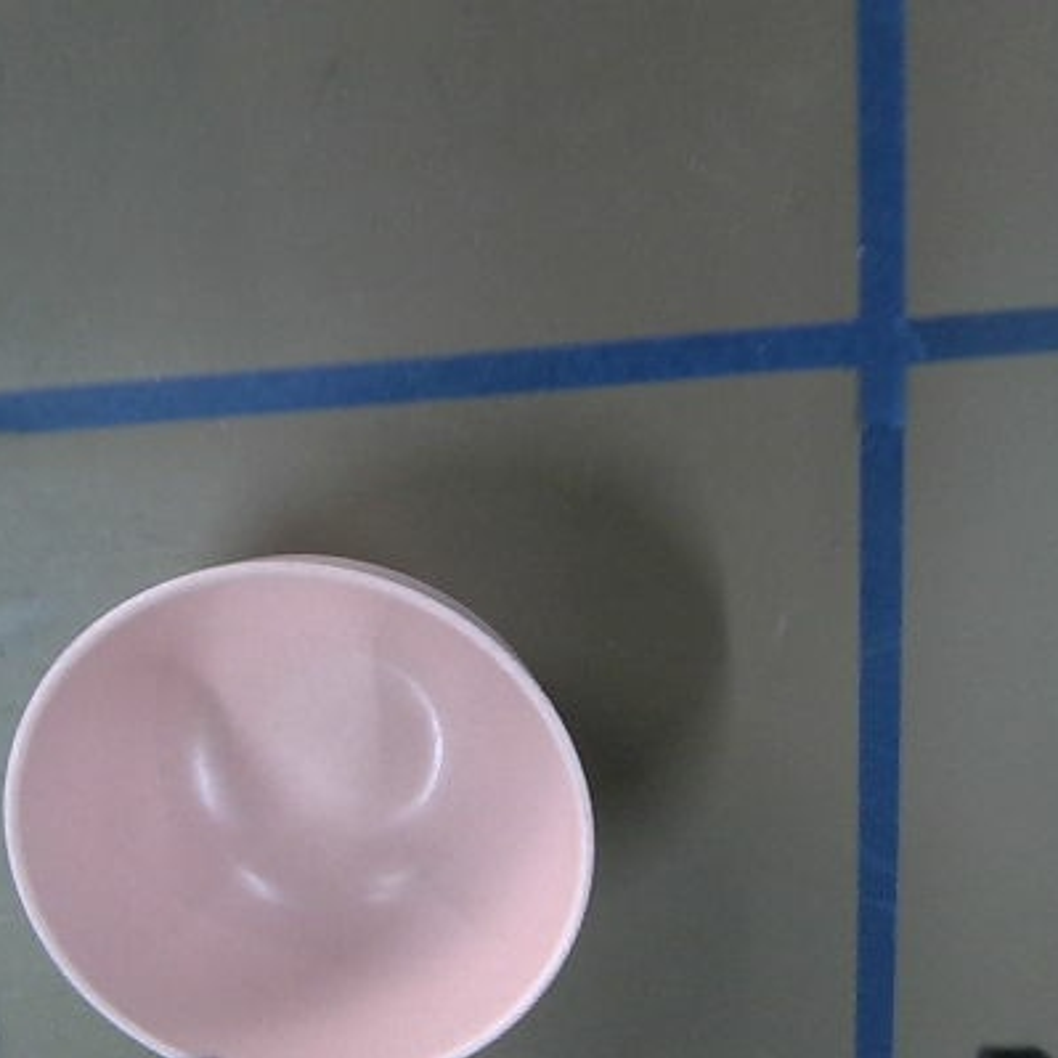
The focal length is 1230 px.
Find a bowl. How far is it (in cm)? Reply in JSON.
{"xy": [298, 796], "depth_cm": 30.3}
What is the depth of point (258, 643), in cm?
28.6
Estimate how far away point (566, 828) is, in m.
0.254
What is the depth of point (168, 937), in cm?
28.2
